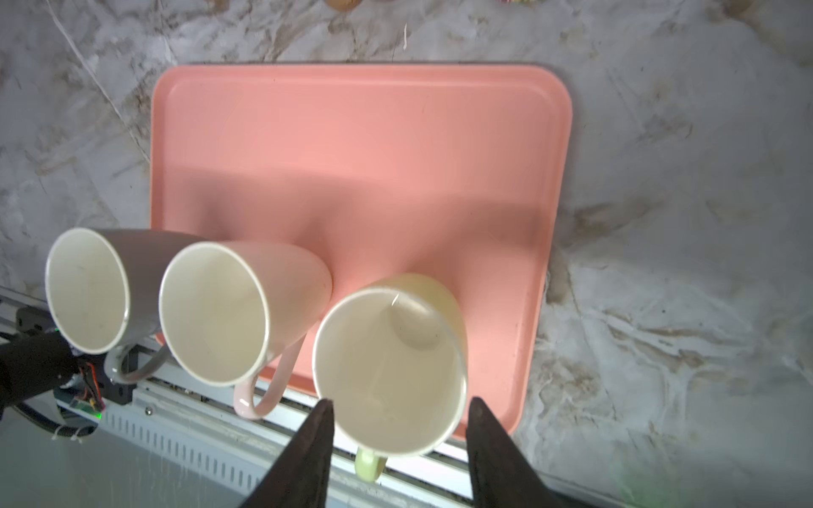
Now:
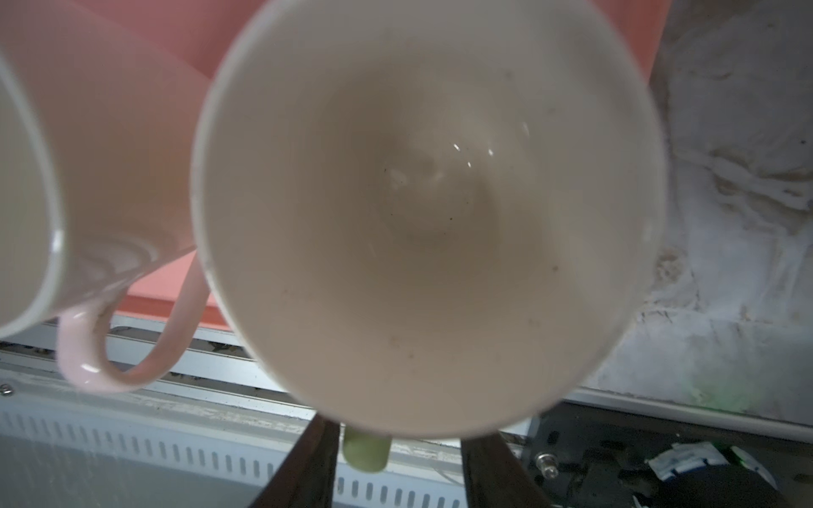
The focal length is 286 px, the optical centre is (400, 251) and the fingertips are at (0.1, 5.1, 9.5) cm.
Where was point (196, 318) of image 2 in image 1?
[286, 381]
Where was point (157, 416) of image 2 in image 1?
[234, 446]
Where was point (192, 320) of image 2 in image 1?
[283, 382]
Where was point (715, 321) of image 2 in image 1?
[631, 431]
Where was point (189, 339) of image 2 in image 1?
[282, 393]
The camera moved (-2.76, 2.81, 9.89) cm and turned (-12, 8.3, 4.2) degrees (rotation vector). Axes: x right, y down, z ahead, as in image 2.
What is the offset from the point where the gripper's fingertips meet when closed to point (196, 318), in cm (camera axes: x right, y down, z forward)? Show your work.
Match in image 1: (286, 381)
Lens distortion: small
With the camera's turn undone = (286, 381) rotated by (12, -8.3, -4.2) degrees = (253, 329)
Shift in x = 253 - 196 = 57 px
Pixels from centre = 253 - 400 = -147 px
Depth = (focal length × move right - pixels from centre × move ahead) / shift = (286 × (-2.76) - (-147) × 9.89) / 57 = (-789.36 - (-1453.83)) / 57 = 664.47 / 57 = 11.7 cm
Right of the camera ≈ -8.4 cm
Down from the camera ≈ 2.5 cm
Offset = (right, down, depth) - fingertips = (-8.4, 2.5, 11.7) - (0.1, 5.1, 9.5) = (-8.5, -2.6, 2.2) cm
Would closing now pinch that exact spot? no
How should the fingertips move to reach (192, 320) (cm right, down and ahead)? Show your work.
Match in image 1: (283, 382)
Lens distortion: small
With the camera's turn undone = (283, 382) rotated by (12, -8.3, -4.2) degrees = (250, 331)
Shift in x = 250 - 192 = 58 px
Pixels from centre = 250 - 400 = -150 px
Depth = (focal length × move right - pixels from centre × move ahead) / shift = (286 × (-2.76) - (-150) × 9.89) / 58 = (-789.36 - (-1483.5)) / 58 = 694.14 / 58 = 12.0 cm
Right of the camera ≈ -8.8 cm
Down from the camera ≈ 2.7 cm
Offset = (right, down, depth) - fingertips = (-8.8, 2.7, 12.0) - (0.1, 5.1, 9.5) = (-8.9, -2.4, 2.5) cm
Would closing now pinch that exact spot? no
